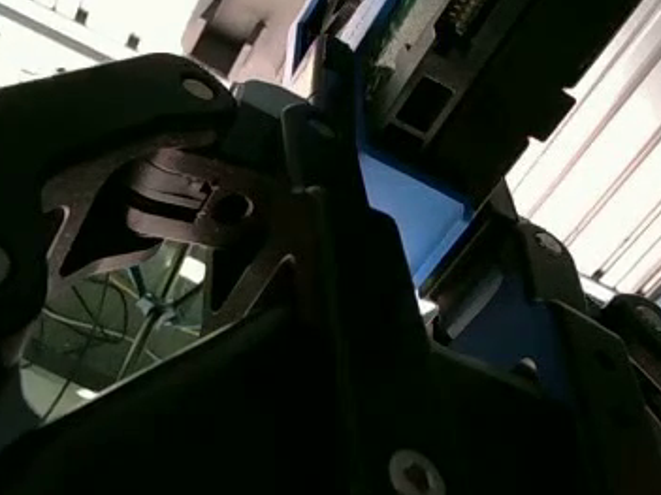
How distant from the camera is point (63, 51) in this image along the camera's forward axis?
53.3 centimetres

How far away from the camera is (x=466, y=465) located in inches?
2.95

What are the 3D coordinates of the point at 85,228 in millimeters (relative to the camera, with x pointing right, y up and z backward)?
(-34, 3, -105)

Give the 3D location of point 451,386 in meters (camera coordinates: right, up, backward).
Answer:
(0.014, -0.016, -0.089)

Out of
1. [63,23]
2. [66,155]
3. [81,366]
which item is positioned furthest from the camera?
[81,366]

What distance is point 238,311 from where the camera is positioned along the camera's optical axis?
104 mm

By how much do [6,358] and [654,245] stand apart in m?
0.58

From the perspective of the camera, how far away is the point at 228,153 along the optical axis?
0.11 meters

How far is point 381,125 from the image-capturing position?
0.13 meters

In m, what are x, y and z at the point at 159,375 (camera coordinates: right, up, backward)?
(-0.017, -0.013, -0.077)

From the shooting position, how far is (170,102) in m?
0.10

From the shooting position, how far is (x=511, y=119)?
125mm

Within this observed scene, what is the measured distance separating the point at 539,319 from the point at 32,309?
0.07 m

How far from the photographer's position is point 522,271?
0.394 ft

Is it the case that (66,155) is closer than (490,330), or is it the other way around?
(66,155)

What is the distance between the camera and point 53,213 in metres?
0.09

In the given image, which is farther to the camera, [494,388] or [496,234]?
[496,234]

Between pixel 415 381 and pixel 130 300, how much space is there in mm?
1781

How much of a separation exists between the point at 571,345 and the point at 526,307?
0.046 feet

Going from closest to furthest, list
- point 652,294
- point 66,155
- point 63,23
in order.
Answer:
point 66,155 → point 63,23 → point 652,294

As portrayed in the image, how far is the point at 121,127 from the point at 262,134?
0.093ft

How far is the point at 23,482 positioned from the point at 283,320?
0.04 metres

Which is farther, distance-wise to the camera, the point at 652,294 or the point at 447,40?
the point at 652,294
